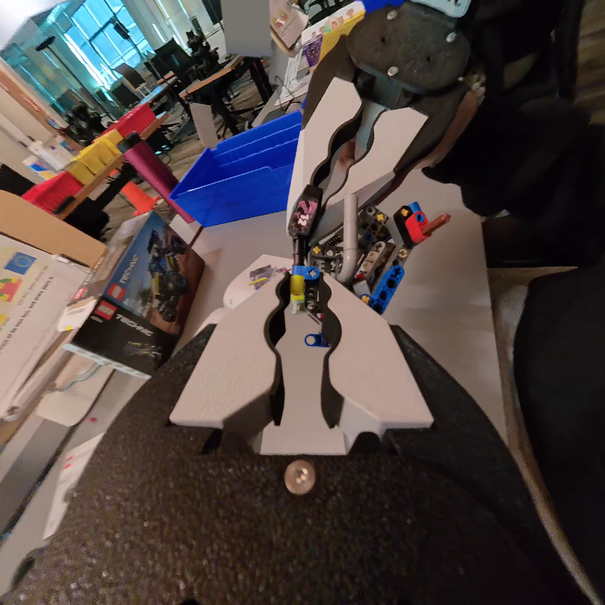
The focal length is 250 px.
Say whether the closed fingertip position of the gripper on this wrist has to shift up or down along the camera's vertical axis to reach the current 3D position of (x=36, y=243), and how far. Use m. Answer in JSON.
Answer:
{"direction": "up", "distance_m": 0.078}

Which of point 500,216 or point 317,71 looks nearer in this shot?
point 317,71

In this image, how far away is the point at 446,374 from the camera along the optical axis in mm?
77

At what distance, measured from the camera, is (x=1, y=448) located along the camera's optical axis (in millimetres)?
535

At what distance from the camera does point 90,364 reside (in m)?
0.493

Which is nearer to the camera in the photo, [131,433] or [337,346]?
[131,433]

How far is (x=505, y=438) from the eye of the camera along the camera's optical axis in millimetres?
207

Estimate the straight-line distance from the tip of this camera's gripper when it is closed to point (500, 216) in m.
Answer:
0.353

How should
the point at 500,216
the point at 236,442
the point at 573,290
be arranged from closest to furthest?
the point at 236,442, the point at 573,290, the point at 500,216

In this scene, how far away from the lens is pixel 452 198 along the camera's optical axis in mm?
367

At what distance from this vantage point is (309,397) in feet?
0.959

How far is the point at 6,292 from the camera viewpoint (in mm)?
363

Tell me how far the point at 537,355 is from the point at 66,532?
0.312 m

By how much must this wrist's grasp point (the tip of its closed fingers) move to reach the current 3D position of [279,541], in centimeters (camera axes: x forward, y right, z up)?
(-11.1, -0.4, -5.4)

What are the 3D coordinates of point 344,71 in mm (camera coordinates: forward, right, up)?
(159, 26, 145)

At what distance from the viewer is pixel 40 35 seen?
4383mm

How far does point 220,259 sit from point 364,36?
0.441 meters

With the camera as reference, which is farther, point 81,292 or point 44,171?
point 44,171

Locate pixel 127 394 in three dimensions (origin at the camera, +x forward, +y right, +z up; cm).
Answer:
(41.8, -28.8, -15.1)

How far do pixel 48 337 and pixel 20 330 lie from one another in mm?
33

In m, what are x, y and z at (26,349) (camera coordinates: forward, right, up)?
(0.359, -0.390, -0.067)

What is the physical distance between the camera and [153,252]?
0.424m

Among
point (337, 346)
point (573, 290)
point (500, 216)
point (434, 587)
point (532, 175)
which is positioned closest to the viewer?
point (434, 587)

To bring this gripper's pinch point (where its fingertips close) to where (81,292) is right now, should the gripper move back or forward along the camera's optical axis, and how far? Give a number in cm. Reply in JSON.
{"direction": "forward", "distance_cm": 20.8}

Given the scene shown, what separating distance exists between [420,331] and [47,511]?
1.800 ft

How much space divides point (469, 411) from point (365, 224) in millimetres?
121

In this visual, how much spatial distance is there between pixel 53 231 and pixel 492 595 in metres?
0.593
